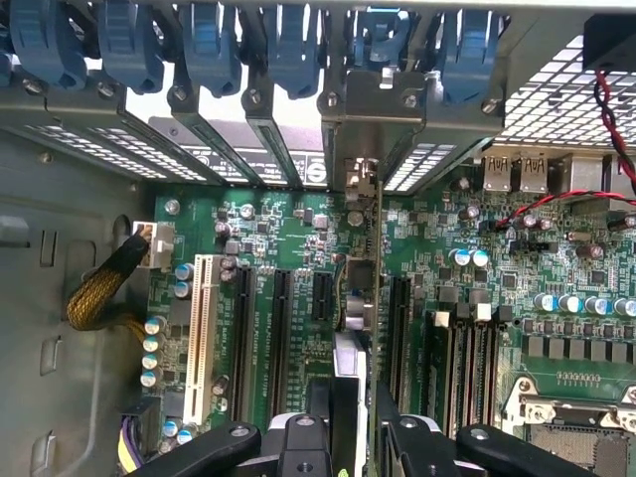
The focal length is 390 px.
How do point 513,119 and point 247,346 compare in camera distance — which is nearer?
point 513,119

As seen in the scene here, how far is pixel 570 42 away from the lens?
9.5cm

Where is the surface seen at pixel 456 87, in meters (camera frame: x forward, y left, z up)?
(0.093, -0.033, 0.037)

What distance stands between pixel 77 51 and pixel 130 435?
0.164 meters

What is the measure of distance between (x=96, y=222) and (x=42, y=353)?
0.197 ft

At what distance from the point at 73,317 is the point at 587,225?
0.246 meters

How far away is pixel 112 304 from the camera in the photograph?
18.8 cm

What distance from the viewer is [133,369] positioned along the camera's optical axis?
0.214 m

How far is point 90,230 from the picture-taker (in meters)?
0.174

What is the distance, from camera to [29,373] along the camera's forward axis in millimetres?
143

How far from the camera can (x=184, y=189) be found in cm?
21.6

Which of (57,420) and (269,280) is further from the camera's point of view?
(269,280)

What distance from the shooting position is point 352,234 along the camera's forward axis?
211 mm

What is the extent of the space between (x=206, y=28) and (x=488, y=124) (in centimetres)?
7.3

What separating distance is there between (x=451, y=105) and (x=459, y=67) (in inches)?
0.53

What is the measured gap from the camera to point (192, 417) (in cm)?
19.6

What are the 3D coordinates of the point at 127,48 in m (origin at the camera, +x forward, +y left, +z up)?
(0.091, 0.045, 0.046)

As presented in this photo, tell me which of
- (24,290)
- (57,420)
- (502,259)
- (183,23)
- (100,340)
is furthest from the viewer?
(502,259)

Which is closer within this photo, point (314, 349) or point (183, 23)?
point (183, 23)

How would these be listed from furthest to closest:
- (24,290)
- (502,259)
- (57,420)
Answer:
(502,259) → (57,420) → (24,290)

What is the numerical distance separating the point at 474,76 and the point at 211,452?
107 mm

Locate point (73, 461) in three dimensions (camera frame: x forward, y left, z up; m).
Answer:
(0.171, 0.108, -0.096)

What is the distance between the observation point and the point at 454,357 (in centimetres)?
20.1
